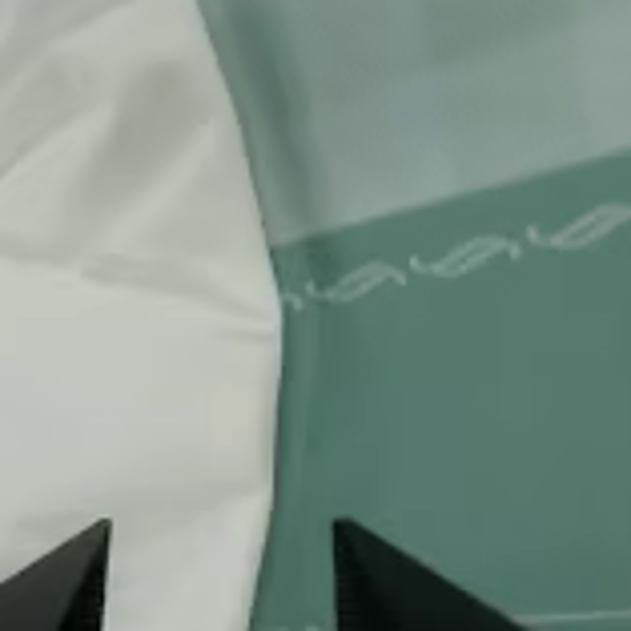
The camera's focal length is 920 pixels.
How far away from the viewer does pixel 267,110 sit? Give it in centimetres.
30.6 cm.
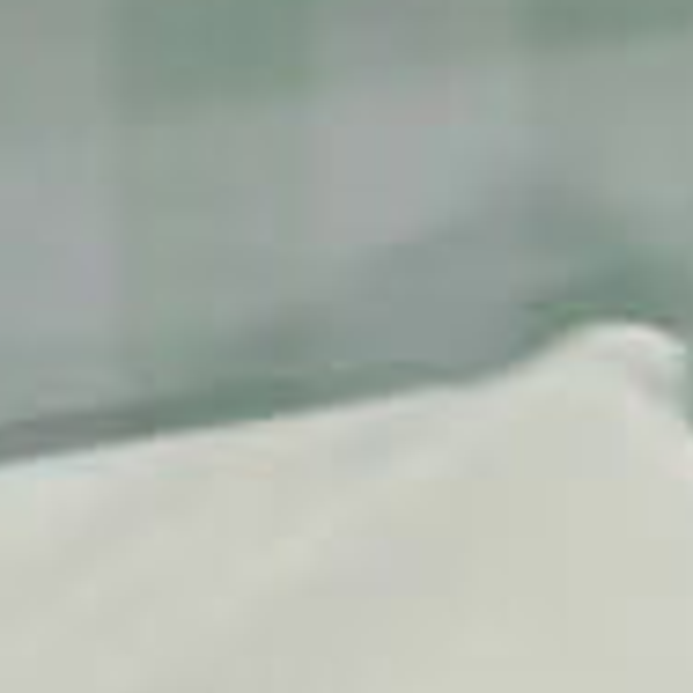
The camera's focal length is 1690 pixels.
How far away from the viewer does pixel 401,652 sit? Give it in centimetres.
30.6 cm.
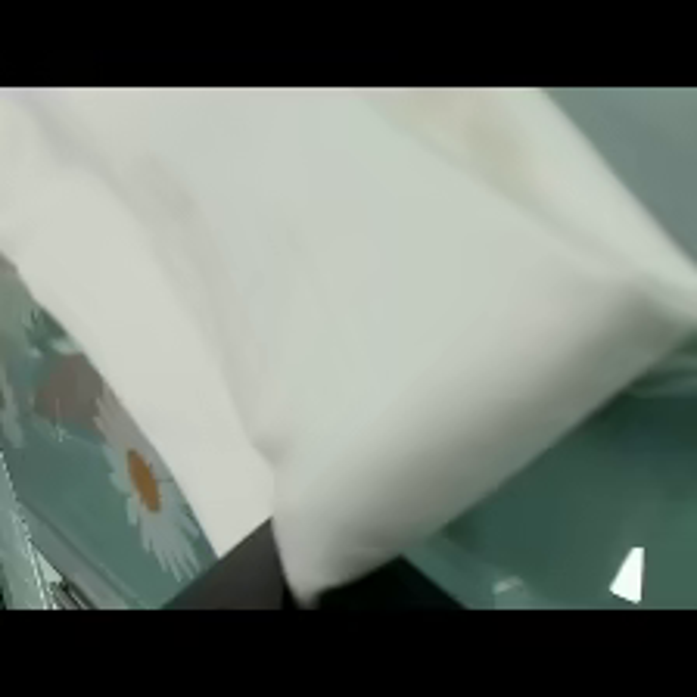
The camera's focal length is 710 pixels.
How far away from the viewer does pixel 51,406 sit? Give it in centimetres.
54.1 cm.
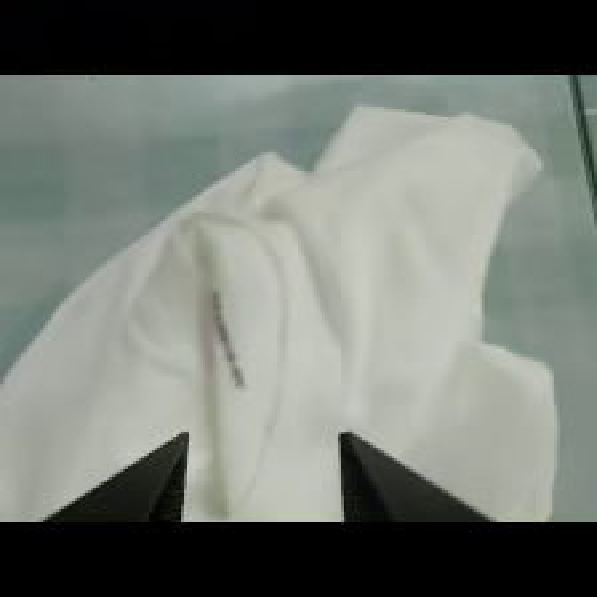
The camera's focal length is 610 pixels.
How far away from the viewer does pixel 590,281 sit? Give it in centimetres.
38.2 cm.
